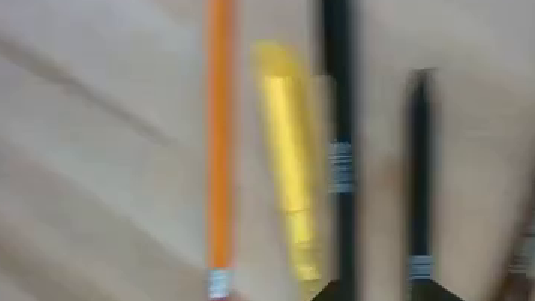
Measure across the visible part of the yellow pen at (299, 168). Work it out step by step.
Physical size ≈ 1.5 cm
Edge pixels: (275, 172), (315, 167)
Size in pixels = √((315 − 275)² + (172 − 167)²) = 40 px
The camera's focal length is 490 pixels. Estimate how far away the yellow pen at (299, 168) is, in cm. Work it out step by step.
Distance from the camera = focal length × physical size / size in pixels = 490 × 1.5 / 40 = 18.4 cm
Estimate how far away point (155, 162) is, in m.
0.21
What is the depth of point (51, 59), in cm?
21.0
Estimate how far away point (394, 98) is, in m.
0.17
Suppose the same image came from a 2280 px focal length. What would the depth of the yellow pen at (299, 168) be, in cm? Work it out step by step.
Distance from the camera = focal length × physical size / size in pixels = 2280 × 1.5 / 40 = 85.5 cm
